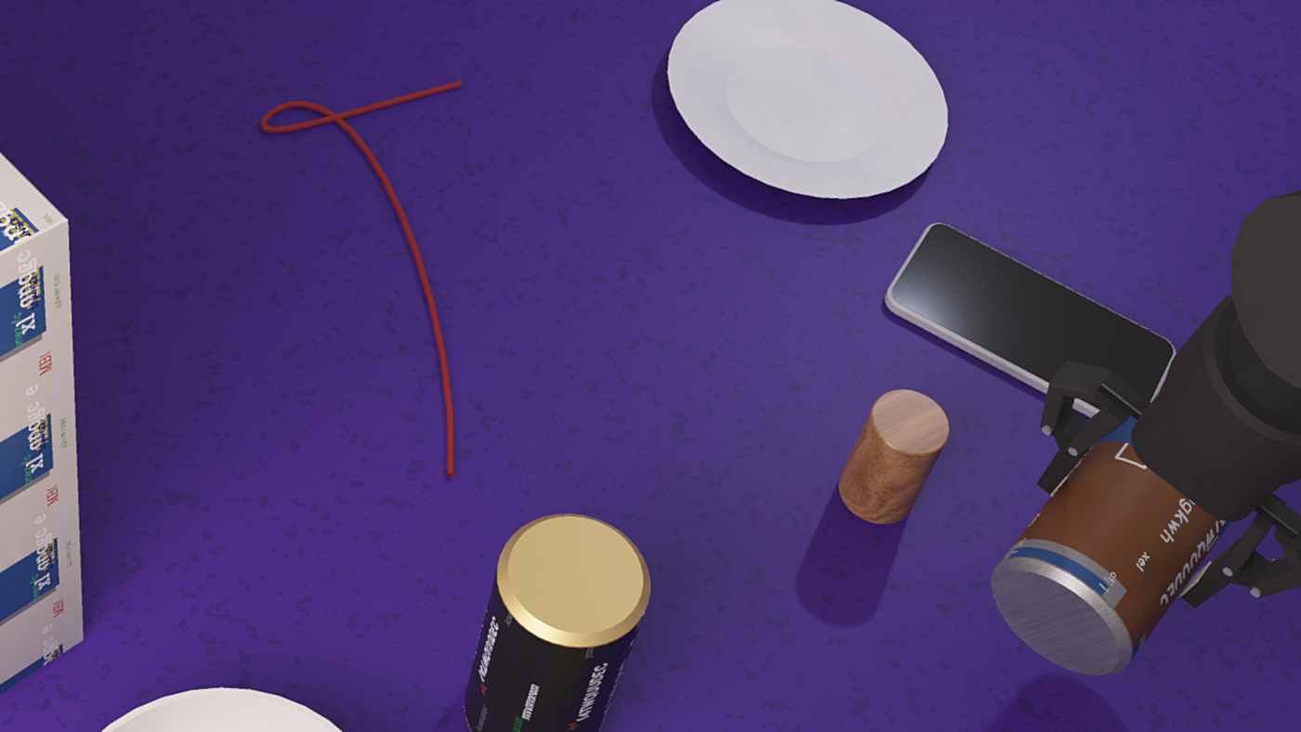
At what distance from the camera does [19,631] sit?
905mm

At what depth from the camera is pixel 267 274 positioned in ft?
3.632

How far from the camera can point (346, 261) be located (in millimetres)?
1123

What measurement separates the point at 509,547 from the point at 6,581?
20.9cm

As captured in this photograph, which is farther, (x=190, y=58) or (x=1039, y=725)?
(x=190, y=58)

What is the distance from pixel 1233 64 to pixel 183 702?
824mm

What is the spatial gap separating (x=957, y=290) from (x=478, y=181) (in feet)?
0.912

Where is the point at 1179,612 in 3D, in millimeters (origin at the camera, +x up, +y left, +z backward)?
(-128, -275, -1087)

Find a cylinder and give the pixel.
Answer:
(893, 456)

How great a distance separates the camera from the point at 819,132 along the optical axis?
1.248 m

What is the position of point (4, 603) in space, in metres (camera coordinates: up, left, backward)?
(-0.100, 0.272, -0.879)

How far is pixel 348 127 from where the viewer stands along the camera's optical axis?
3.864 ft

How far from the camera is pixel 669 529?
1.057 metres

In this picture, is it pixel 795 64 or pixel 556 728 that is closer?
pixel 556 728

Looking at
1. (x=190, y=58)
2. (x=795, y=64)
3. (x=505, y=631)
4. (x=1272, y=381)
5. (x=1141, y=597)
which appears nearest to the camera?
(x=1272, y=381)

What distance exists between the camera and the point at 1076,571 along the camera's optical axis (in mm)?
934

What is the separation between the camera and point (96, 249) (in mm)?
1095

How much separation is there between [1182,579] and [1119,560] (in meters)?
0.043

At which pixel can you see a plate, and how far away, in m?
[808, 96], 1.266 m
